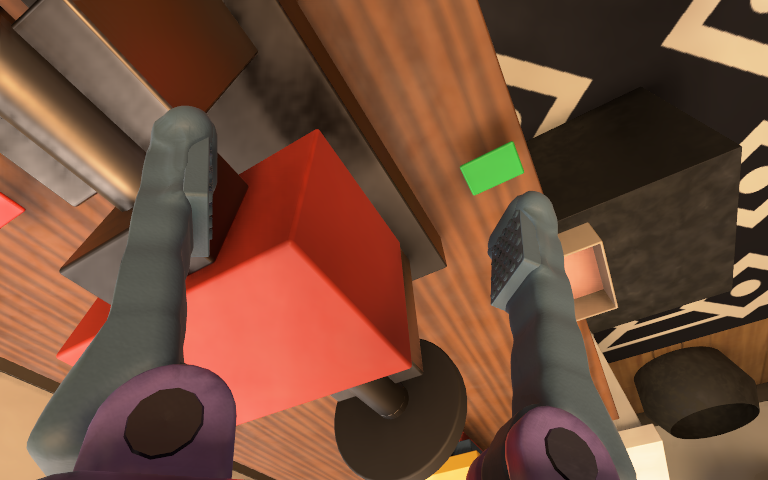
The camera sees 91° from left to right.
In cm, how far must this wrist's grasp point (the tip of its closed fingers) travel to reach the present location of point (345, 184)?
8.2

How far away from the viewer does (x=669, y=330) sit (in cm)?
177.7

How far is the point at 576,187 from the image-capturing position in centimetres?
90.3

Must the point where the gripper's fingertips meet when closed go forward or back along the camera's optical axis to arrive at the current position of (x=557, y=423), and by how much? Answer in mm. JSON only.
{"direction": "back", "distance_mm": 66}

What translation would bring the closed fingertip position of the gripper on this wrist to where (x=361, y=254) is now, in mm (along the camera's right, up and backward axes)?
(-6, -27, -58)

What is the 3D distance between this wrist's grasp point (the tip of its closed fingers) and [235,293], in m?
0.07

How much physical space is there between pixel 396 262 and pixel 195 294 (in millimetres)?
123

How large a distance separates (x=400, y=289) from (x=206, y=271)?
111 mm

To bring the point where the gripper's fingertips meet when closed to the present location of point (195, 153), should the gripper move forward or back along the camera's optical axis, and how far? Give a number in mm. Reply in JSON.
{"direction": "back", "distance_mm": 33}

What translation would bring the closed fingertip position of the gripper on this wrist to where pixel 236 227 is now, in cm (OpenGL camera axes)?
(-6.2, -1.4, -3.6)

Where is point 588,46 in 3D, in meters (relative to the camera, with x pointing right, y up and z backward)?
(0.525, 0.497, -0.965)

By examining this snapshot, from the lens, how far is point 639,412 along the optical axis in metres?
2.35

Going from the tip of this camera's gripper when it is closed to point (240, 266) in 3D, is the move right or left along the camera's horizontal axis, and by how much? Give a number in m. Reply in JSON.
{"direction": "left", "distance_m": 0.049}

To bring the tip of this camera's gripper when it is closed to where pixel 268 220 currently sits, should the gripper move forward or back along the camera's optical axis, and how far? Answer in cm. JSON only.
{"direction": "forward", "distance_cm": 2.3}

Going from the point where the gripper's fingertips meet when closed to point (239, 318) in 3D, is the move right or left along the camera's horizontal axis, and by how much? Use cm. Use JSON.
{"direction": "left", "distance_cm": 5.7}

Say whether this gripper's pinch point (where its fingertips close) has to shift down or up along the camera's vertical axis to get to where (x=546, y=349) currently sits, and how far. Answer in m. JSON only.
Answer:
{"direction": "down", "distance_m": 0.044}

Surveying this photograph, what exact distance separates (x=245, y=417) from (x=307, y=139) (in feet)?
0.54

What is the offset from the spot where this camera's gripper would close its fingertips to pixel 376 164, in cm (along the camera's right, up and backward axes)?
(-0.1, 4.5, -18.3)

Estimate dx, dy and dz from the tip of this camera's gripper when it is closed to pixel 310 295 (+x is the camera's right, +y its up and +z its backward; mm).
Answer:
(-25, -42, -20)

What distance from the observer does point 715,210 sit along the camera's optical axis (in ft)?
2.81
